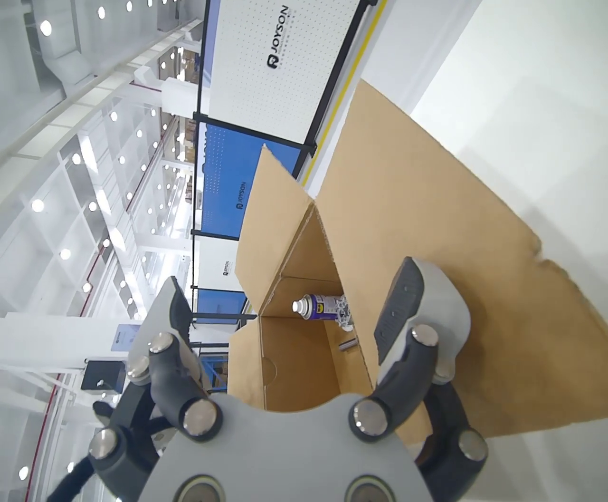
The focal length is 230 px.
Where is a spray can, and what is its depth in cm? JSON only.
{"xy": [313, 307], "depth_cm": 37.8}
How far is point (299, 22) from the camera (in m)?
1.54
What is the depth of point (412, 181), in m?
0.13
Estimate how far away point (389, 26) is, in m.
1.40
